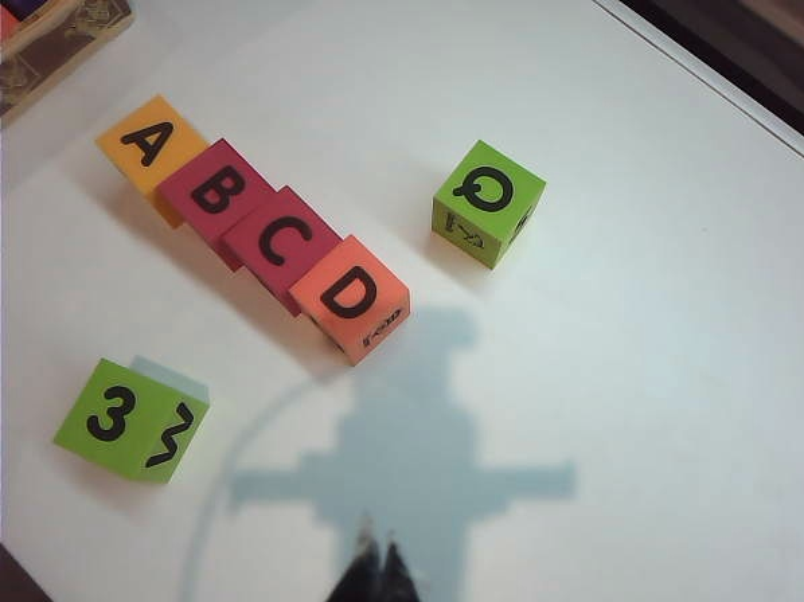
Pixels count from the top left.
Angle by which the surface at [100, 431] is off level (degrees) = 1
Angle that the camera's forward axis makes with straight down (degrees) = 17
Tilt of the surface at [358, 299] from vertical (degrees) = 89
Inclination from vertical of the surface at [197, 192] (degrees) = 90
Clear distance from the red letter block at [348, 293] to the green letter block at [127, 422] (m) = 0.08
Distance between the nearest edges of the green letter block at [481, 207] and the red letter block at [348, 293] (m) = 0.05
